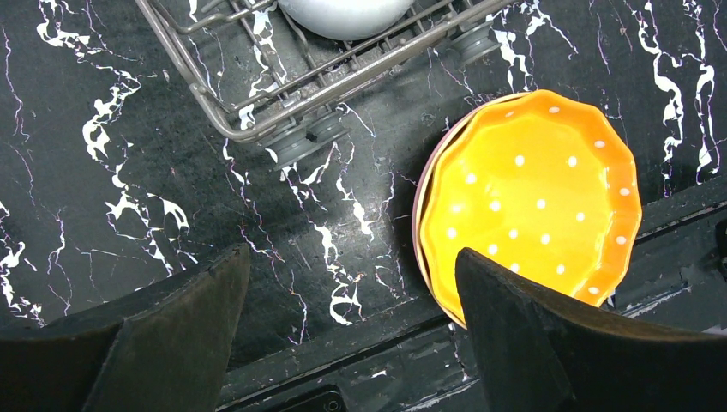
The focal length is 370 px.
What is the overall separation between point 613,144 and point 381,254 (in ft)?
0.677

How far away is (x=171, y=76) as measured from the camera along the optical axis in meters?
0.265

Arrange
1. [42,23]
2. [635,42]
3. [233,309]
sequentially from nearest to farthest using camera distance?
[233,309], [42,23], [635,42]

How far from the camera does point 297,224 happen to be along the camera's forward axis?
296mm

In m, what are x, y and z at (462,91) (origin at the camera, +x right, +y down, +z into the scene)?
(0.087, -0.097, 0.305)

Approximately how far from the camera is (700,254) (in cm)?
37.5

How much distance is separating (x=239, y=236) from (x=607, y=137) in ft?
0.987

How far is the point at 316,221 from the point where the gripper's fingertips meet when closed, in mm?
152

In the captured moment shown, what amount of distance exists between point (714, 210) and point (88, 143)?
56.6cm

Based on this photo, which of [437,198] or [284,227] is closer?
[437,198]

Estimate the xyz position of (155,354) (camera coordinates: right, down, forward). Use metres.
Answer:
(-0.044, 0.032, 0.081)

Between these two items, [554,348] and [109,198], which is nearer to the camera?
[554,348]

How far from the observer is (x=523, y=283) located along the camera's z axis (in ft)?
0.337

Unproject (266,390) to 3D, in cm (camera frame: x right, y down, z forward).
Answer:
(-7.8, 15.5, 31.5)

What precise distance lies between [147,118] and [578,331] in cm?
29.0

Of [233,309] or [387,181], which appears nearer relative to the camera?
[233,309]

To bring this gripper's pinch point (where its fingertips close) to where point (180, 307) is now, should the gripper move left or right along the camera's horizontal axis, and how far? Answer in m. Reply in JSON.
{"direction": "left", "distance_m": 0.041}

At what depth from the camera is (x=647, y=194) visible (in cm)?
35.1

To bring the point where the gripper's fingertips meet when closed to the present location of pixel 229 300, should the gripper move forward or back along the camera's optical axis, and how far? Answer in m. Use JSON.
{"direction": "back", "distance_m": 0.023}

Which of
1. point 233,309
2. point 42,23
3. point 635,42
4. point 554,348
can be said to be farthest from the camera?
point 635,42

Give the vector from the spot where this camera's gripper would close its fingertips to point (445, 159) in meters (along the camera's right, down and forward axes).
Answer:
(0.064, -0.053, 0.110)

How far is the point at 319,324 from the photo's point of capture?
311 millimetres

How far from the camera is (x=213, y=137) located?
0.904 ft

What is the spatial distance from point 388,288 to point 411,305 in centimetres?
2.8

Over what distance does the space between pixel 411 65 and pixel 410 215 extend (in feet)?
0.394

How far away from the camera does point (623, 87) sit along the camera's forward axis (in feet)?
1.087

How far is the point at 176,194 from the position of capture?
10.88 inches
